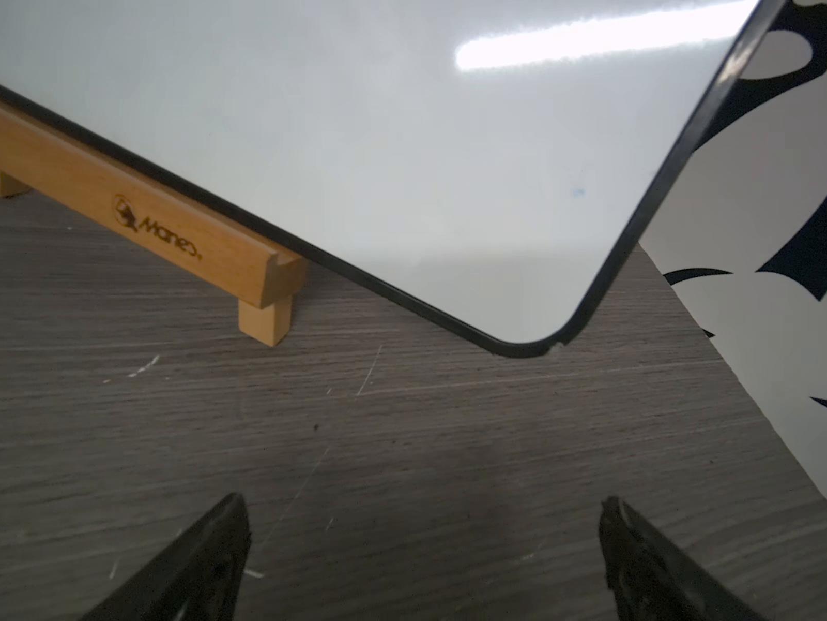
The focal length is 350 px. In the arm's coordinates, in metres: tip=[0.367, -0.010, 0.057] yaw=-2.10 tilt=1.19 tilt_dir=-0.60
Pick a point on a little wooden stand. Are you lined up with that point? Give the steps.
Little wooden stand: at (118, 205)
Going straight down, the gripper lands at: (415, 546)
Offset right in the picture ≈ -0.124 m
Offset up in the picture ≈ 0.087 m
Picture right, in the arm's axes = (cos(yaw), sin(yaw)) = (cos(-2.10), sin(-2.10)) = (-0.505, -0.863)
Picture up, in the arm's axes = (-sin(yaw), cos(yaw)) = (0.863, -0.505)
Move = offset right · picture right + offset up · picture up = -0.124 · (-0.505, -0.863) + 0.087 · (0.863, -0.505) = (0.138, 0.063) m
Target = tip + move = (0.367, -0.010) + (0.138, 0.063) = (0.505, 0.053) m
Distance to move = √(0.138² + 0.063²) = 0.152 m
Lined up (within 0.02 m)? 0.152 ≥ 0.02, so no
